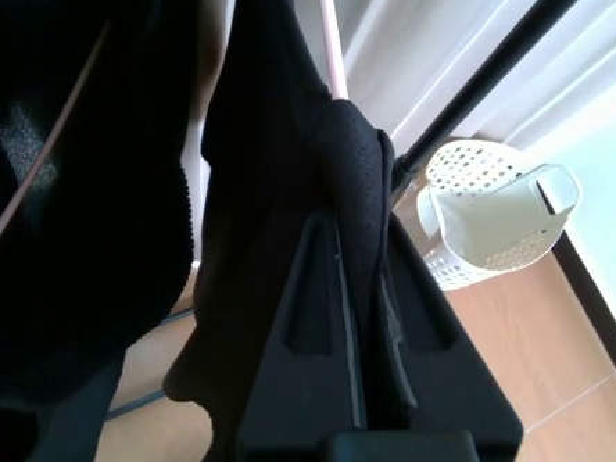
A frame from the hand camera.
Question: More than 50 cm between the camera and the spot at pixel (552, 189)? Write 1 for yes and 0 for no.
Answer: 1

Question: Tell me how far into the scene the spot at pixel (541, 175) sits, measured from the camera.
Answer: It's about 119 cm away.

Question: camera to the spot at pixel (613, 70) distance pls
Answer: 99 cm, roughly.

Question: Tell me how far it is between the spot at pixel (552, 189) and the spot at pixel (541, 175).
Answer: Roughly 5 cm.

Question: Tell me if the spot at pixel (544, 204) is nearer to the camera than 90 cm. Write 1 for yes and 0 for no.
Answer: 0

